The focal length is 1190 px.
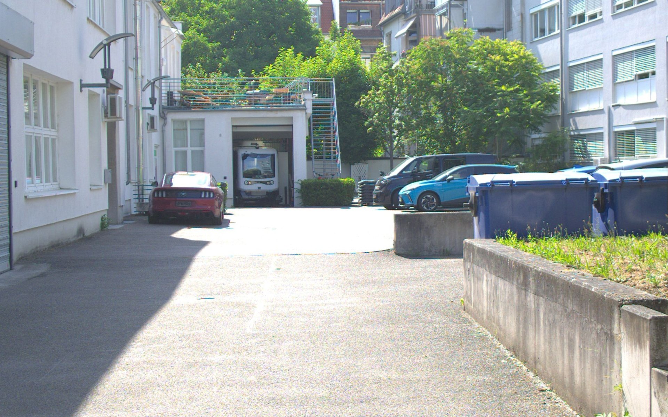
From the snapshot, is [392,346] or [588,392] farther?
[392,346]

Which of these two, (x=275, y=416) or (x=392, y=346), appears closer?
(x=275, y=416)

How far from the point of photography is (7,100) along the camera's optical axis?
1725 centimetres

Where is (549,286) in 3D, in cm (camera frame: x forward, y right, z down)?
(808, 148, 55)

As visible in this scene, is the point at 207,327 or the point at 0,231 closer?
the point at 207,327

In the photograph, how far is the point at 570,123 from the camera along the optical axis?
55.0 metres

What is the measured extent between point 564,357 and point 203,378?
2725mm

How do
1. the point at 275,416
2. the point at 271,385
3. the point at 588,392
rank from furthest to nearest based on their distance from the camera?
the point at 271,385 → the point at 275,416 → the point at 588,392

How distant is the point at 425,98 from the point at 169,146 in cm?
1337

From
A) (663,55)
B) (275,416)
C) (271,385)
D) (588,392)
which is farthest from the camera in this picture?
(663,55)

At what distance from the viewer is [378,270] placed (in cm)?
1696

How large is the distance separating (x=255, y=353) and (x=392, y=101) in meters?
43.6

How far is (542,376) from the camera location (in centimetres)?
841

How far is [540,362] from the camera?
841cm

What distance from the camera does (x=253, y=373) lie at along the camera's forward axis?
29.6ft

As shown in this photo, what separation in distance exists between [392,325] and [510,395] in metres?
3.28

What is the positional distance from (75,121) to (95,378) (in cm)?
1545

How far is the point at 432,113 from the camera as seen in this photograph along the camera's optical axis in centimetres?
5550

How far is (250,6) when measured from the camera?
76542 mm

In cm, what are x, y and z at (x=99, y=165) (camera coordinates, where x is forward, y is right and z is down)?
(2538, -495, -82)

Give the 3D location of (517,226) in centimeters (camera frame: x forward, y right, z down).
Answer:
(1172, 183, 21)

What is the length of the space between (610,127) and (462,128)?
7.17 m

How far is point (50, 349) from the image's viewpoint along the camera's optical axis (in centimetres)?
1032
